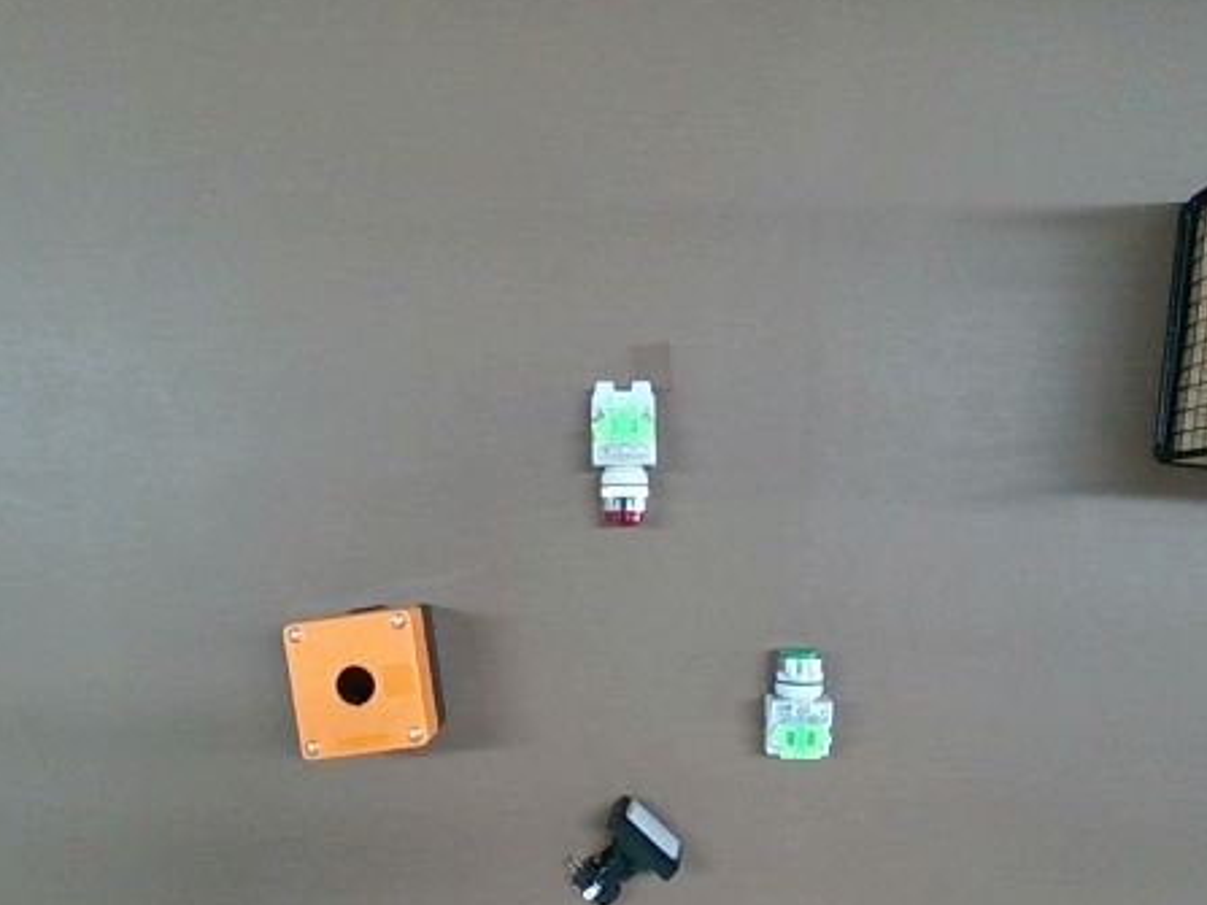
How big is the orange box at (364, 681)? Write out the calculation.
Actual size ≈ 7.8 cm
Endpoints: (293, 691), (435, 672)
Size in pixels = √((435 − 293)² + (691 − 672)²) = 143 px
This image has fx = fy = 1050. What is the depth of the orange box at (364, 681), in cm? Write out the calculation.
Depth = focal length × actual size ÷ size in pixels = 1050 × 7.8 ÷ 143 = 57.3 cm
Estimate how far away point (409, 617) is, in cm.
57.9
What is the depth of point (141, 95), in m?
0.615
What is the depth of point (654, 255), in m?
0.625
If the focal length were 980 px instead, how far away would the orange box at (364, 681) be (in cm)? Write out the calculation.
Depth = focal length × actual size ÷ size in pixels = 980 × 7.8 ÷ 143 = 53.5 cm
